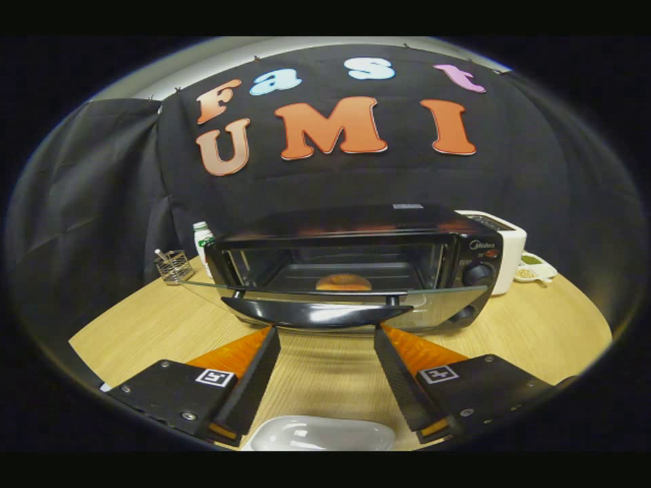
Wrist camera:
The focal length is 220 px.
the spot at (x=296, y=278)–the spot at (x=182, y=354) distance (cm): 27.1
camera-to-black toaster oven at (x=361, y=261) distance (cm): 44.3
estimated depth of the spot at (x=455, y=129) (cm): 58.0
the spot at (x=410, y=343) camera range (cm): 10.9
